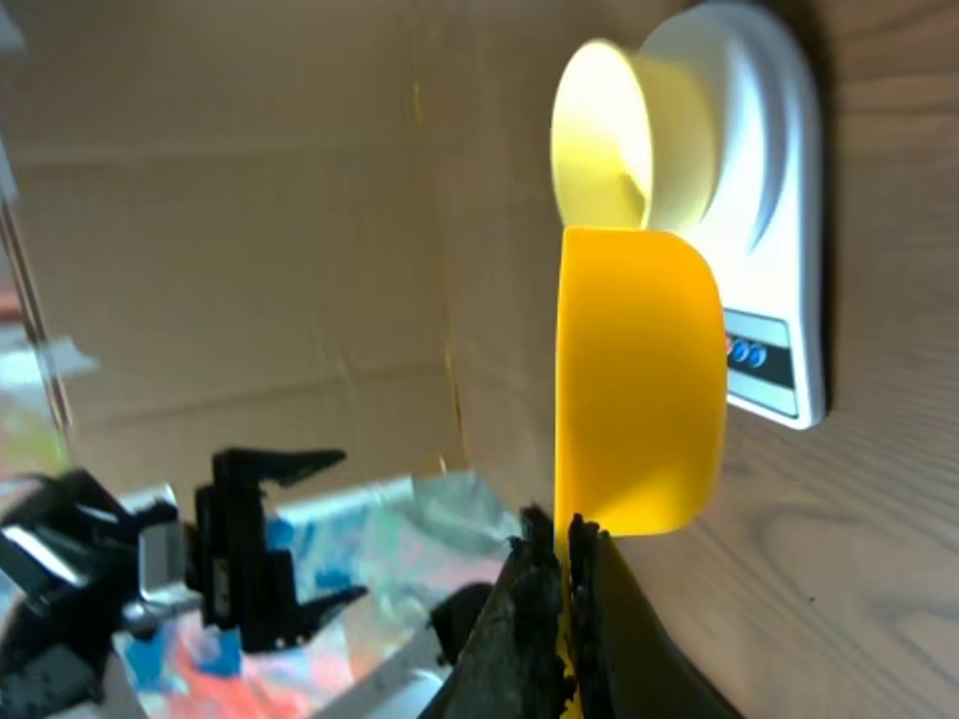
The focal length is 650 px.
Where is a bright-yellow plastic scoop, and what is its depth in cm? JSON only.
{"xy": [642, 376], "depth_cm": 10.7}
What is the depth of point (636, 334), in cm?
10.8
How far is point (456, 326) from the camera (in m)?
1.077
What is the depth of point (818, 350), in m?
0.326
